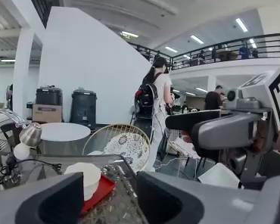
**Question:** the depth at point (112,73) in m? No need to be exact.
**Answer:** 3.1 m

**Question:** Between point (112,73) and the cup at (91,176), how far is it in m? No need to be exact.
**Answer:** 3.2 m

**Question:** The cup at (91,176) is how far from the camera in m? No need to be exact.
**Answer:** 0.3 m

**Question:** Say the depth of point (97,47). I need it in m. No need to be exact.
**Answer:** 2.8 m

**Question:** Say the depth of point (87,179). I need it in m. No need to be exact.
**Answer:** 0.3 m

**Question:** Is it point (211,87) or point (176,173) that's farther from the camera?
**Answer:** point (211,87)

